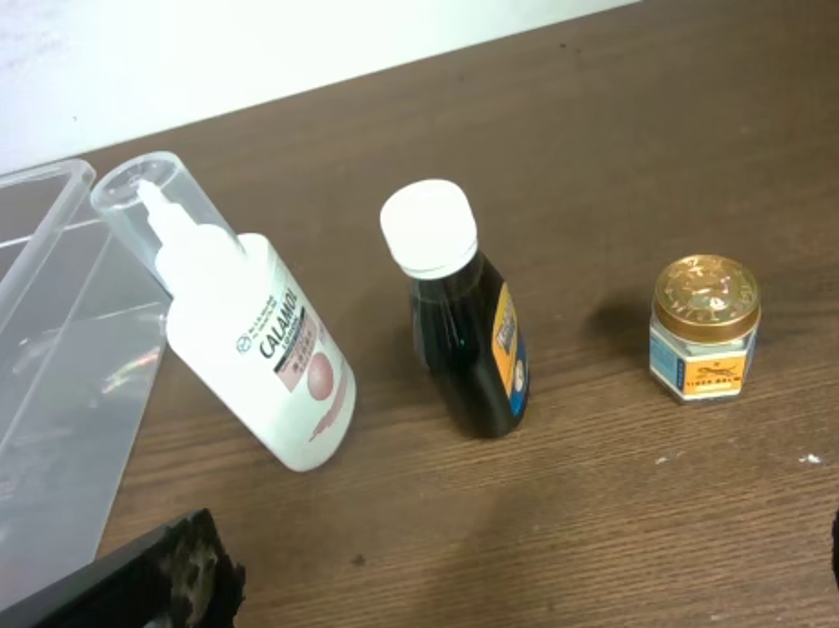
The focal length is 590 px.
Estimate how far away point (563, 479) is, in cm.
24.1
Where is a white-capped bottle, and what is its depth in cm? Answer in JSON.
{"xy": [246, 330], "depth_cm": 21.1}
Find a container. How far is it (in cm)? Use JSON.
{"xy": [703, 321], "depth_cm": 21.7}
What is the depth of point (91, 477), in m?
0.267
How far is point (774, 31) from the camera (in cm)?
46.2
